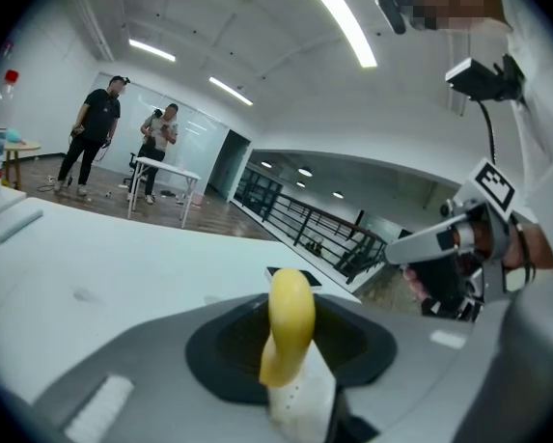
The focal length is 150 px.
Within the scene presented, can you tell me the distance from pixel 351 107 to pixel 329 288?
3.48 meters

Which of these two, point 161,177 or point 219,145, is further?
point 219,145

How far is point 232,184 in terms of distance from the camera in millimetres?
4822

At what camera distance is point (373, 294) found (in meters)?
2.05

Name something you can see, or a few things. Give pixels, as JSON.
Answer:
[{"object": "soap", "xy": [290, 316]}]

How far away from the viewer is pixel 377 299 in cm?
191.5

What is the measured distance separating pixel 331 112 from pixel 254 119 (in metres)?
2.73

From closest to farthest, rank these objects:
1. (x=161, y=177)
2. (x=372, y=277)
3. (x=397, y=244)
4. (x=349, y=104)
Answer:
(x=397, y=244), (x=349, y=104), (x=372, y=277), (x=161, y=177)

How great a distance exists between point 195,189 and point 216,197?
770mm

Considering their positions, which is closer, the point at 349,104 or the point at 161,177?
the point at 349,104

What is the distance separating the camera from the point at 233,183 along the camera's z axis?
478.8 cm

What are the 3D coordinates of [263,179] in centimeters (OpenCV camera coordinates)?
(-45.2, -151.4, 504.4)

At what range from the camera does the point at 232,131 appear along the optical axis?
15.646 ft

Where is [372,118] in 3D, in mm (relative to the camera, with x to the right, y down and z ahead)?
(1711, -1911, 2005)

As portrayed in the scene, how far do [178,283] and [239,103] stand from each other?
533.0cm

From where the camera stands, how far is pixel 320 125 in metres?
2.85

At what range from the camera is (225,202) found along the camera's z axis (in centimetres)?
460.3

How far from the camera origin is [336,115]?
2567 millimetres
